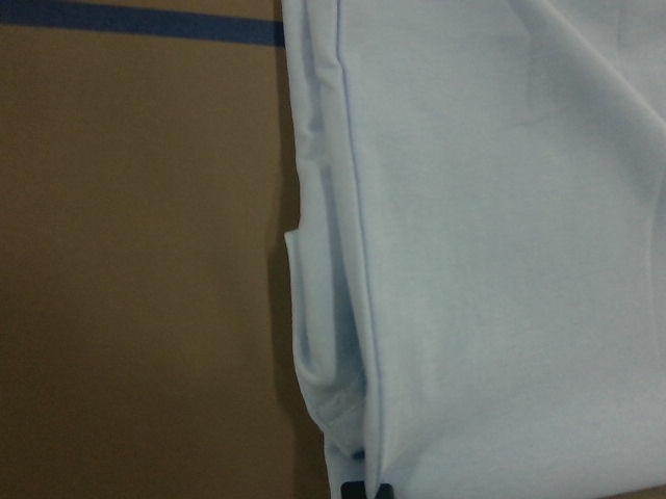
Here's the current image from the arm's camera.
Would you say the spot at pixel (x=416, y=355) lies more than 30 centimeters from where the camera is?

no

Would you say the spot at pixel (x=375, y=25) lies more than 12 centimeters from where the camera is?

yes

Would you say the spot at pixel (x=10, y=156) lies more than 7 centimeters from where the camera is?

yes

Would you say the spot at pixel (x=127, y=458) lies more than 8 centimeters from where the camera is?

yes

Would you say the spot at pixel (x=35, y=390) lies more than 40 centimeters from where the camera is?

no

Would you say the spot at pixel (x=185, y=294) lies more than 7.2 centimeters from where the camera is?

yes

